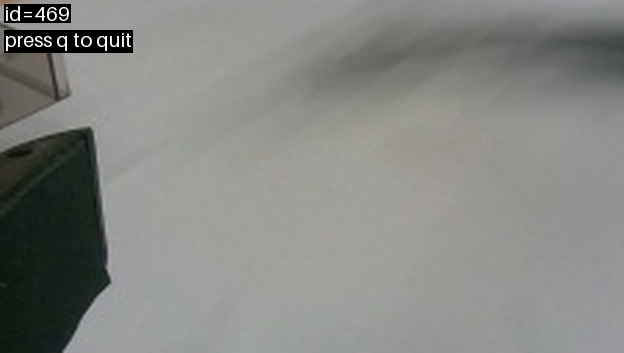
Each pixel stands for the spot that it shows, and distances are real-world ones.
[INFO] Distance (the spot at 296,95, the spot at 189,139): 7 centimeters
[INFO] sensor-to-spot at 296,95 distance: 35 centimeters
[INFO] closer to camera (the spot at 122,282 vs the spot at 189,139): The spot at 122,282
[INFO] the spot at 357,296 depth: 22 centimeters
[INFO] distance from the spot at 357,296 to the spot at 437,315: 3 centimeters
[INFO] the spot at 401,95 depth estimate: 35 centimeters
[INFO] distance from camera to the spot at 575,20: 44 centimeters
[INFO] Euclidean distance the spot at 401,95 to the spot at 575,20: 19 centimeters
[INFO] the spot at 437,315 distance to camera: 21 centimeters
